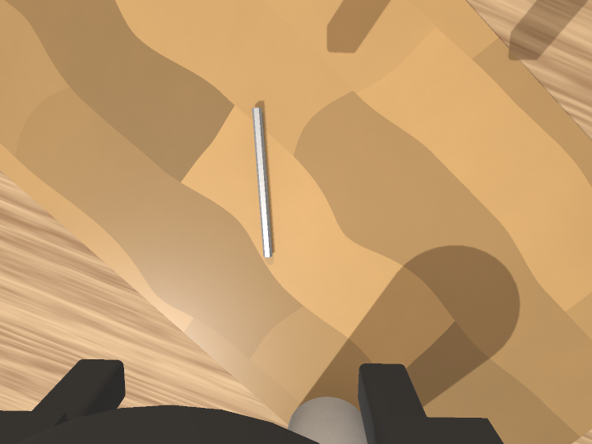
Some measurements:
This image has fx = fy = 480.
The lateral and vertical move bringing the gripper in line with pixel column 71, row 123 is 11 centimeters to the left and 8 centimeters up.
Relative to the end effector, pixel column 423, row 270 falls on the right.
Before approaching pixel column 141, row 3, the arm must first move 6 centimeters to the left and 14 centimeters up.
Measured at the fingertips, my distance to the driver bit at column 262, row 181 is 13 centimeters.
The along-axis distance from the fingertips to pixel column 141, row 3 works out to 13 centimeters.
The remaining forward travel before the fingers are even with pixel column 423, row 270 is 13 centimeters.
